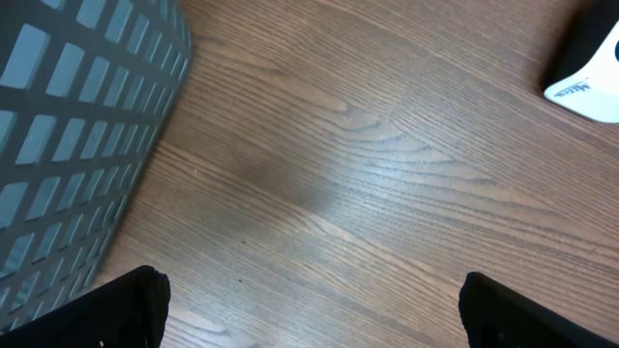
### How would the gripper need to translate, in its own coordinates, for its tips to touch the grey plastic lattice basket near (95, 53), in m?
Left 0.115 m / up 0.057 m / forward 0.106 m.

